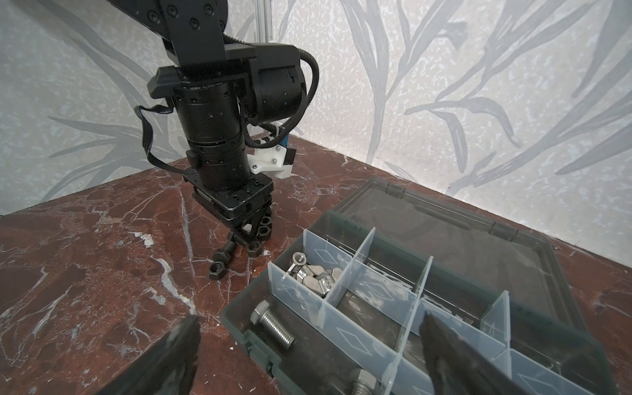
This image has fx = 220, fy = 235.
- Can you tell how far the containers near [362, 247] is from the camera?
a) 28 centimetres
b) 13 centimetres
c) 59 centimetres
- a
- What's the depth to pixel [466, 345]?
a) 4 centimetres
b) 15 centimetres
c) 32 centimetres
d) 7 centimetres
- d
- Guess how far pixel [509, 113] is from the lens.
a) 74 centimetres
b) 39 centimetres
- b
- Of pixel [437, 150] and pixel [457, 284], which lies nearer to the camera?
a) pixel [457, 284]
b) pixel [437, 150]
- a
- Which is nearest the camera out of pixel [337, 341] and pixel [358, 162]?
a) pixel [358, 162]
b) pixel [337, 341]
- b
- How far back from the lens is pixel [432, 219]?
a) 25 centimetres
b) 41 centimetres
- b
